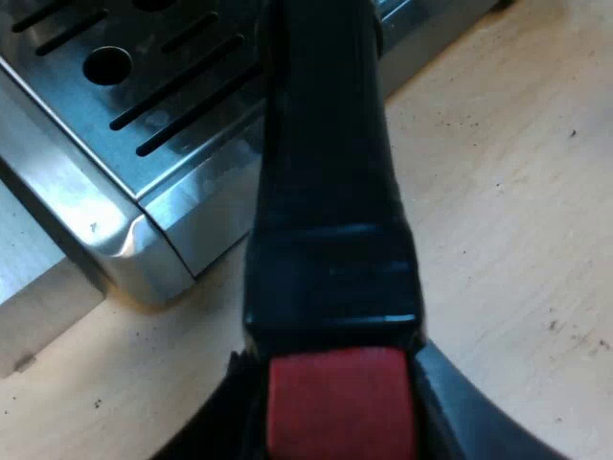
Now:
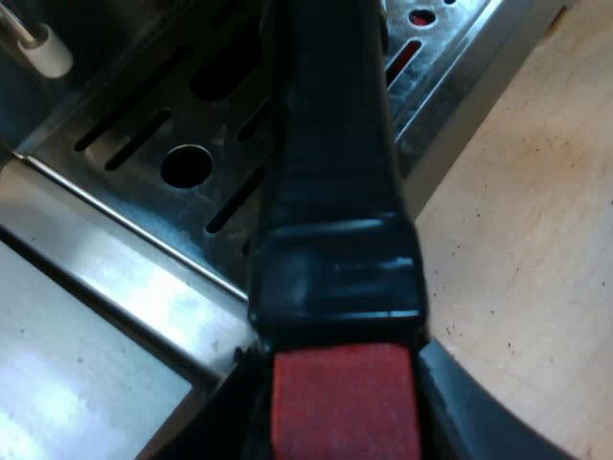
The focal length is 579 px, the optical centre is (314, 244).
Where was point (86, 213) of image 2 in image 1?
[9, 88]
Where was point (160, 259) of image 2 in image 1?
[62, 142]
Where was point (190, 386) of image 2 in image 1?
[63, 255]
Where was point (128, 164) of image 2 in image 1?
[57, 52]
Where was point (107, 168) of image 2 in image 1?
[37, 53]
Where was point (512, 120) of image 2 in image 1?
[435, 92]
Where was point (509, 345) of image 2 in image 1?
hidden
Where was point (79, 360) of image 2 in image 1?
out of view
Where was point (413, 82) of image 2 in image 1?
hidden
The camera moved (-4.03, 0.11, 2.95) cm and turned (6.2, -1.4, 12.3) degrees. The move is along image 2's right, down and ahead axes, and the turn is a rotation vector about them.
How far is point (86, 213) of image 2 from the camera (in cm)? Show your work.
Match in image 1: (9, 88)
Lens distortion: small
With the camera's turn undone = (9, 88) rotated by (-6.2, 1.4, -12.3) degrees = (13, 219)
Disparity in x = 13 − 86 = -73 px
Pixels from centre = 13 − 314 = -301 px
Depth = (focal length × move right − pixels from centre × move ahead) / disparity = (579 × (-4.03) − (-301) × 2.95) / (-73) = (-2333.37 − (-887.95)) / (-73) = -1445.42 / (-73) = 19.8 cm
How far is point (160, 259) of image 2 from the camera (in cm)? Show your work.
Match in image 1: (62, 142)
Lens distortion: small
With the camera's turn undone = (62, 142) rotated by (-6.2, 1.4, -12.3) degrees = (72, 259)
Disparity in x = 72 − 160 = -88 px
Pixels from centre = 72 − 314 = -242 px
Depth = (focal length × move right − pixels from centre × move ahead) / disparity = (579 × (-4.03) − (-242) × 2.95) / (-88) = (-2333.37 − (-713.9)) / (-88) = -1619.47 / (-88) = 18.4 cm
